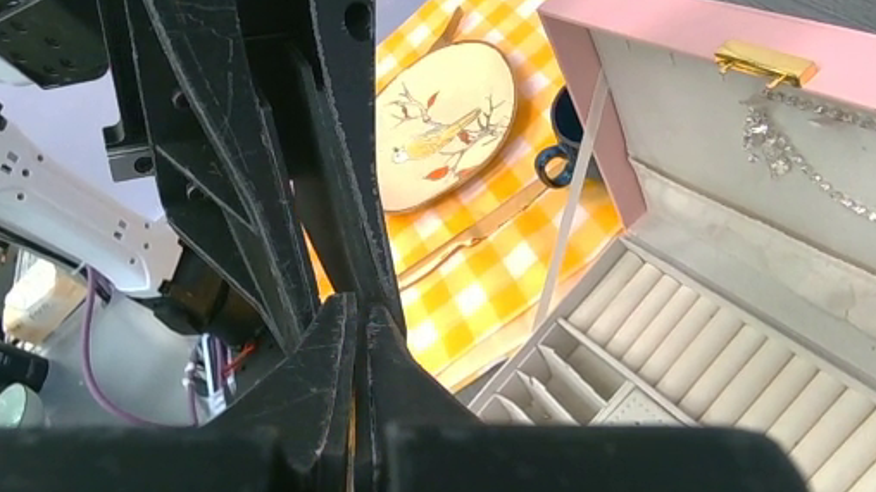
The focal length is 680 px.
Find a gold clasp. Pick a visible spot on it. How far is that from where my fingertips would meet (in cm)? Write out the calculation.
Where the fingertips would meet: at (355, 313), depth ~ 14.9 cm
Gold clasp: at (788, 69), depth ~ 20.8 cm
Forward = object depth - fingertip depth = 20.8 - 14.9 = 5.9 cm
Right of the fingertips ~ 13.4 cm
Down from the fingertips ~ -6.8 cm
Straight-line distance = sqrt(forward**2 + right**2 + down**2) = sqrt(5.9**2 + 13.4**2 + (-6.8)**2) = 16.1 cm
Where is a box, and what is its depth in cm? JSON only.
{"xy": [750, 302], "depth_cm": 34.6}
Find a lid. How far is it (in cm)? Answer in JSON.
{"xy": [797, 137], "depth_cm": 25.4}
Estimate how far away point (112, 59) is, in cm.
18.6
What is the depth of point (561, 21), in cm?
31.0
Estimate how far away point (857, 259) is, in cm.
28.0
